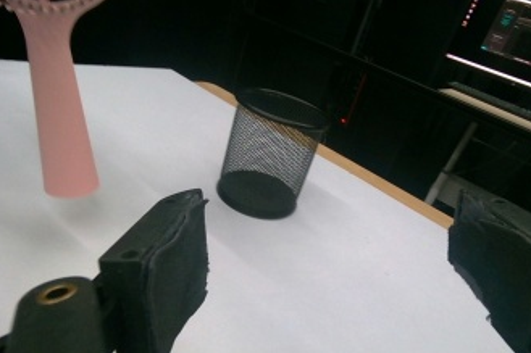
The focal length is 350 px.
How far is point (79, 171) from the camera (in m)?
0.213
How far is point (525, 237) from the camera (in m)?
0.070
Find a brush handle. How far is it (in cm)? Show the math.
Position in the image: (70, 176)
Edges: (47, 16), (75, 195)
Span in the image = √((75 − 47)² + (195 − 16)²) = 181 px
Real span ≈ 10.0 cm
Depth = focal length × real span ÷ span in the image = 350 × 10.0 ÷ 181 = 19.3 cm
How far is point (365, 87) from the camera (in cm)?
188.8
